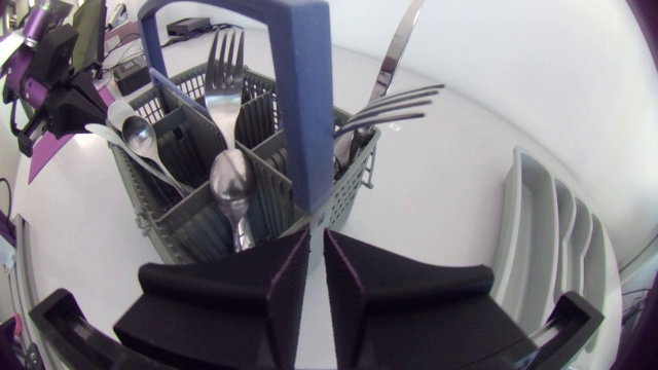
From the camera, how far is the point at (x=440, y=180)? Answer in cm. Digits only. Answer: 28.9
Compare the depth of the point at (x=509, y=143) and the point at (x=204, y=53). Which is farther? Answer: point at (x=204, y=53)
How far are the point at (x=204, y=53) and the point at (x=255, y=199) from each other? Answer in cm. Digits only. Answer: 63.4
Estimate the distance from the camera to the point at (x=255, y=199). Answer in cm. Digits only. Answer: 14.0
how far away is the point at (x=474, y=226) from the camera in this shot
Answer in cm. Digits only. Answer: 24.1
Given the point at (x=171, y=249) and the point at (x=390, y=193), return the one farther from the camera. Answer: point at (x=390, y=193)
